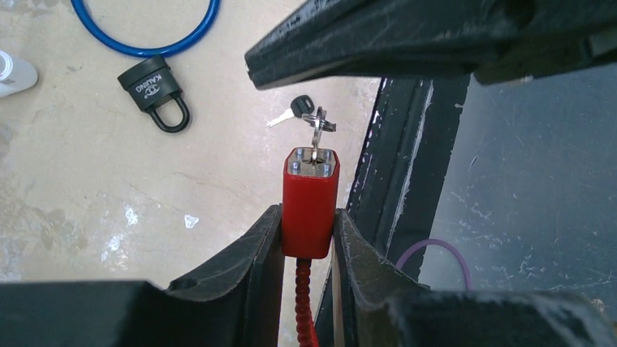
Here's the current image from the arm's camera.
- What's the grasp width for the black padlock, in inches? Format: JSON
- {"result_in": 2.0}
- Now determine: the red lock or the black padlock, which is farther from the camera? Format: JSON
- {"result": "black padlock"}
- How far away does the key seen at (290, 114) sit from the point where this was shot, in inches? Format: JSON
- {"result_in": 17.4}
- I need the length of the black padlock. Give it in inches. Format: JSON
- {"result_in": 3.5}
